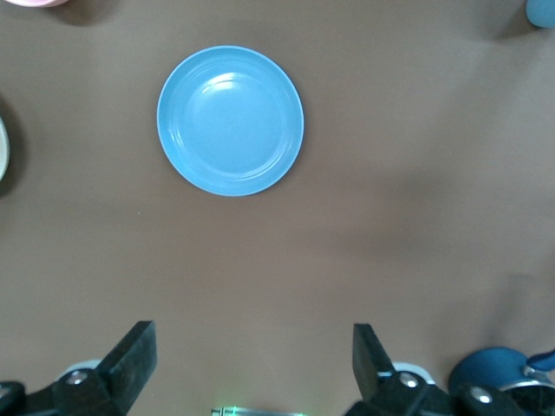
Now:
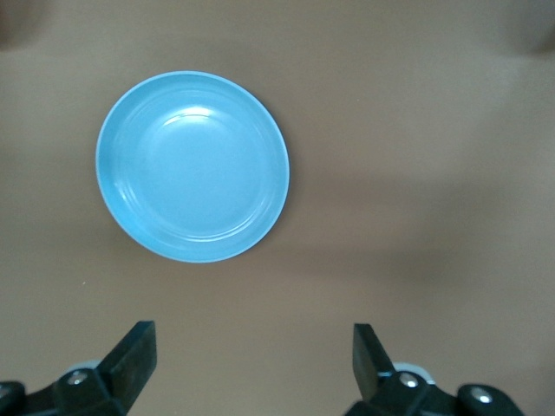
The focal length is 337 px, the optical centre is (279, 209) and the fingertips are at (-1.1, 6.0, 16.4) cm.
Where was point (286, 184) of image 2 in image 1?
[301, 137]
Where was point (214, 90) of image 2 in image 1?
[249, 61]
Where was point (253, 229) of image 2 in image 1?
[274, 171]
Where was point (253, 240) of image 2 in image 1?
[273, 179]
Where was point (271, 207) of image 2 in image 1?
[288, 154]
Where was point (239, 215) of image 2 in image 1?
[263, 161]
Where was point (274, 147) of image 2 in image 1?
[293, 108]
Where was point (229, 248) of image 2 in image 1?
[254, 186]
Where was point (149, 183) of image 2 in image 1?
[194, 133]
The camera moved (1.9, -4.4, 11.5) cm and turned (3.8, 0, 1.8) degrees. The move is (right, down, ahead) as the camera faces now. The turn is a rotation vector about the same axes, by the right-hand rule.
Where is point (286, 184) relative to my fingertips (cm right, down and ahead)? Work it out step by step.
Match in image 1: (301, 137)
Lens distortion: small
Corrected for the turn = (301, 137) rotated by (-3.8, 0, -1.8) degrees = (299, 159)
Parallax in y = 159 - 184 = -25 px
Pixels from centre = 159 - 209 = -50 px
Depth = (focal length · move down - pixels from centre · move ahead) / parallax = (337 · (-4.4) - (-50) · 11.5) / (-25) = (-1482.8 - (-575)) / (-25) = -907.8 / (-25) = 36.3 cm
Right of the camera = (x - centre x) · depth / focal length = (286 - 279) · 36.3 / 337 = 0.8 cm
Down from the camera = (y - centre y) · depth / focal length = (184 - 209) · 36.3 / 337 = -2.7 cm
Offset = (right, down, depth) - fingertips = (0.8, -2.7, 36.3) - (-1.1, 6.0, 16.4) = (1.9, -8.7, 19.9) cm
Is that point where the fingertips would close? no
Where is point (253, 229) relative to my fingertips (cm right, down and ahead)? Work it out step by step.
Match in image 1: (274, 171)
Lens distortion: small
Corrected for the turn = (274, 171) rotated by (-3.8, 0, -1.8) degrees = (273, 194)
Parallax in y = 194 - 229 = -35 px
Pixels from centre = 194 - 209 = -15 px
Depth = (focal length · move down - pixels from centre · move ahead) / parallax = (337 · (-4.4) - (-15) · 11.5) / (-35) = (-1482.8 - (-172.5)) / (-35) = -1310.3 / (-35) = 37.4 cm
Right of the camera = (x - centre x) · depth / focal length = (253 - 279) · 37.4 / 337 = -2.9 cm
Down from the camera = (y - centre y) · depth / focal length = (229 - 209) · 37.4 / 337 = 2.2 cm
Offset = (right, down, depth) - fingertips = (-2.9, 2.2, 37.4) - (-1.1, 6.0, 16.4) = (-1.8, -3.8, 21.0) cm
Is that point where the fingertips would close? no
